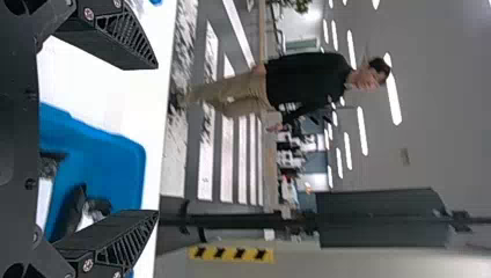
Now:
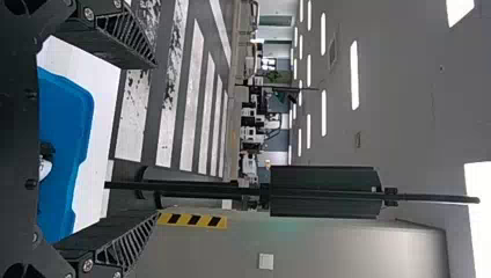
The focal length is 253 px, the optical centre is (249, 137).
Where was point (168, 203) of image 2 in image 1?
[211, 235]
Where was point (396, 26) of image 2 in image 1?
[432, 33]
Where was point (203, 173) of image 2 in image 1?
[243, 202]
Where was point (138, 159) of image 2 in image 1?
[181, 194]
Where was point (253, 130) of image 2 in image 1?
[289, 154]
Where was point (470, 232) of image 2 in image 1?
out of view
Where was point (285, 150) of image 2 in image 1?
[324, 171]
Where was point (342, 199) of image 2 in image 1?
[400, 227]
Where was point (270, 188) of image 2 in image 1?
[316, 217]
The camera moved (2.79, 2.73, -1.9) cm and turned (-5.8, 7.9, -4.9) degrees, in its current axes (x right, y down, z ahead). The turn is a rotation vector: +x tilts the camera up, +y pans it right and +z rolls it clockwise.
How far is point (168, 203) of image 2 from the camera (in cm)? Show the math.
In image 1: (211, 235)
Lens distortion: small
Without the rotation = (211, 235) rotated by (5.8, -7.9, 4.9) degrees = (169, 204)
Parallax in x = 169 − 168 = 1 px, too small to triangulate
Depth by eye ≈ 294.4 cm
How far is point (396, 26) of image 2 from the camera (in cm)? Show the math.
In image 1: (432, 33)
Lens distortion: small
Without the rotation = (432, 33) rotated by (5.8, -7.9, 4.9) degrees = (398, 27)
Parallax in x = 398 − 396 = 2 px, too small to triangulate
Depth by eye ≈ 312.4 cm
